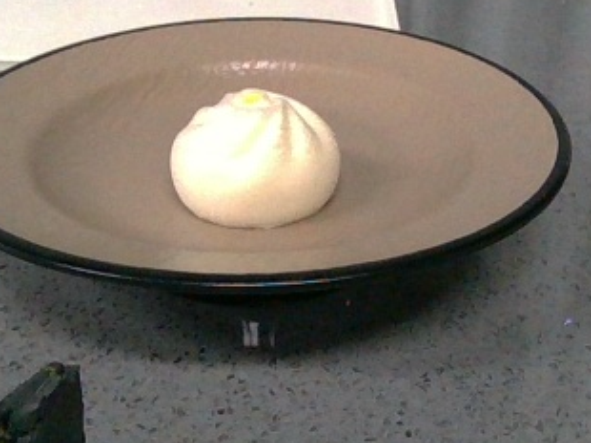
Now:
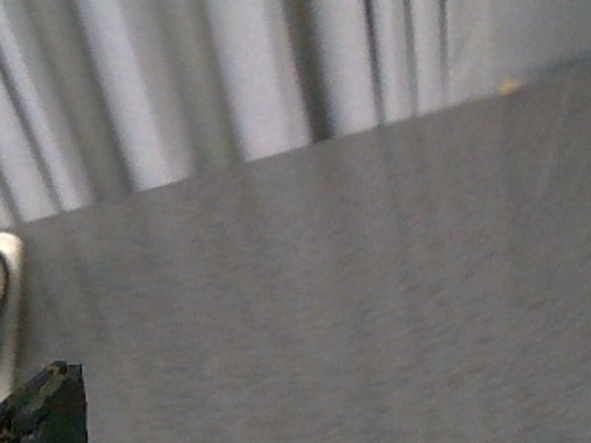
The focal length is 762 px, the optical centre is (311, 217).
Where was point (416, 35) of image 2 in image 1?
out of view
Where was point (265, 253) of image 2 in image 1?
out of view
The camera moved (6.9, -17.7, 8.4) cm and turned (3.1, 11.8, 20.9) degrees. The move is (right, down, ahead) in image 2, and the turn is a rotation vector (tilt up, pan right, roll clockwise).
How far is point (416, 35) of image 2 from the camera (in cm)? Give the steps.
In image 1: out of view, so can't triangulate
Estimated depth ≈ 61.1 cm
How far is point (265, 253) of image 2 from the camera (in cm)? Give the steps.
In image 1: out of view, so can't triangulate
Estimated depth ≈ 50.3 cm
